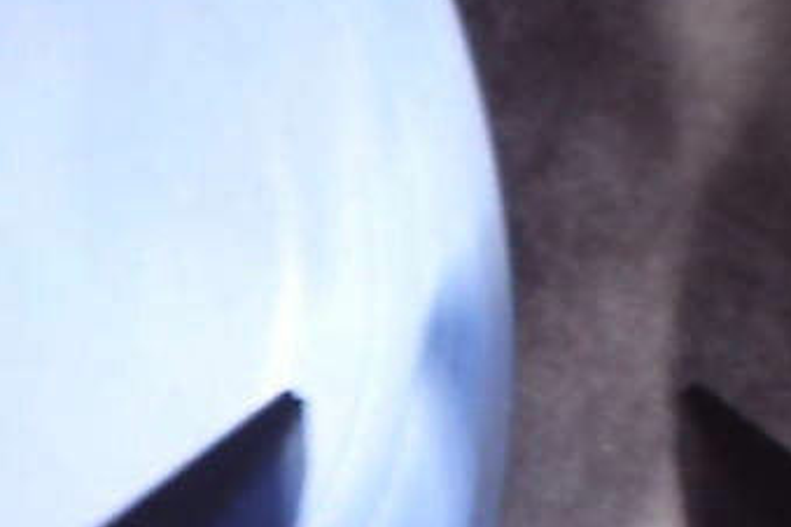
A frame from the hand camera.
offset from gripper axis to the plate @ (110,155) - Left: 5.1 cm, up: 2.3 cm.
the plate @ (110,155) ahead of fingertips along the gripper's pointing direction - 2.9 cm.
